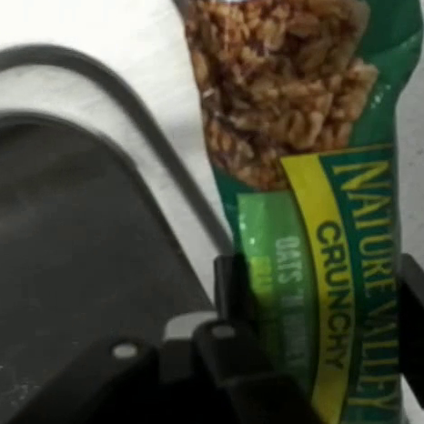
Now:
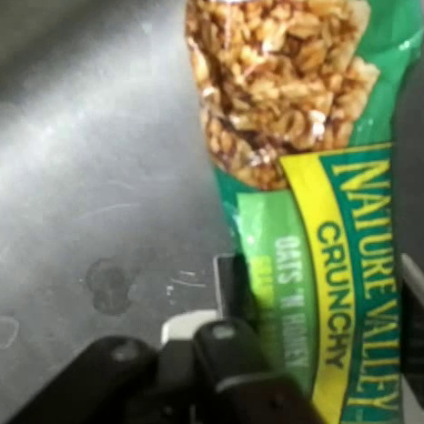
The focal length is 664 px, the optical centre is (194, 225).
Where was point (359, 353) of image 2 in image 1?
moved
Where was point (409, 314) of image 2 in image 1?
on the gripper
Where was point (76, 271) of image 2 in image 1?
out of view
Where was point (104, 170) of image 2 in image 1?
out of view
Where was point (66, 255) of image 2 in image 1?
out of view
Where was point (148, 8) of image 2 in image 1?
out of view
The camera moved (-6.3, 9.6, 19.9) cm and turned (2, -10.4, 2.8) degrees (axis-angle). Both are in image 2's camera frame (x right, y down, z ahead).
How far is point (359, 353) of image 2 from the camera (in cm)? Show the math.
In image 1: it moved, so can't triangulate
Depth ≈ 14.9 cm
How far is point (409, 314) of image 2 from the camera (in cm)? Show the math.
In image 1: it moves with the camera, so can't triangulate
Depth ≈ 14.7 cm
